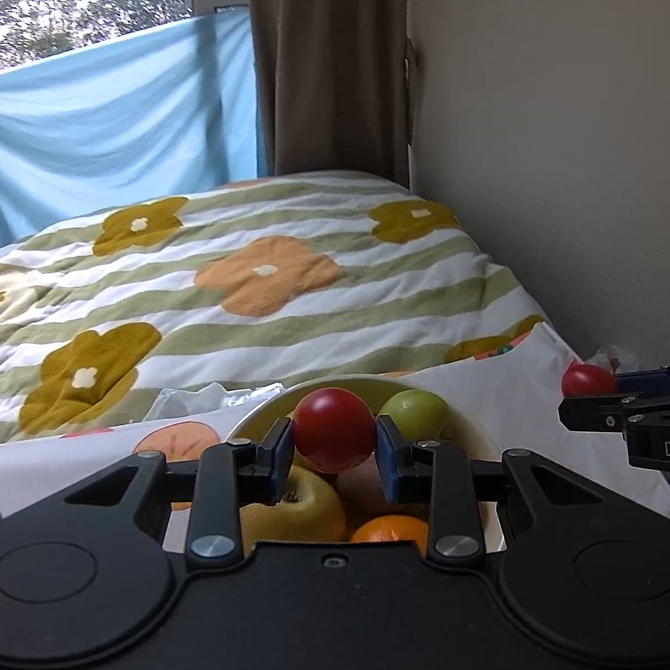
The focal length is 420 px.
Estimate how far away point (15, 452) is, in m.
0.295
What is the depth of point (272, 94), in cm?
123.0
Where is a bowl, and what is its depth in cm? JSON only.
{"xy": [374, 388], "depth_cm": 32.3}
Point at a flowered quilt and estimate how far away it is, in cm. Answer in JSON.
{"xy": [297, 278], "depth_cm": 82.8}
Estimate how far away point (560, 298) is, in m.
0.894
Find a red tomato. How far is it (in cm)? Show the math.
Pixel: (334, 430)
Edge pixels: (332, 387), (335, 472)
Span in pixels = sqrt((335 - 332)^2 + (472 - 387)^2) = 85 px
True span ≈ 3.1 cm
Depth = focal length * true span / span in pixels = 420 * 3.1 / 85 = 15.3 cm
